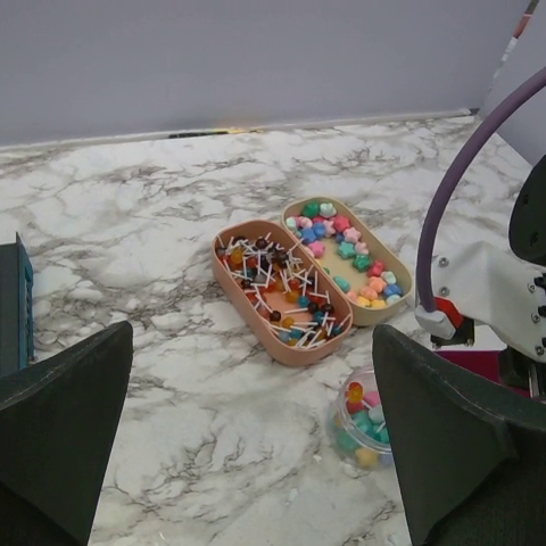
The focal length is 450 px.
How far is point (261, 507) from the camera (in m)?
0.396
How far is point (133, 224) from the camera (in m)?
0.583
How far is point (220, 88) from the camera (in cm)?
71.2
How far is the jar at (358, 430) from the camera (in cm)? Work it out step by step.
True span: about 8.6 cm
Edges: (346, 380), (367, 468)
Apparent span = sqrt((367 - 346)^2 + (468 - 380)^2) = 90 px
Distance = focal length * true span / apparent span = 450 * 8.6 / 90 = 43.0 cm
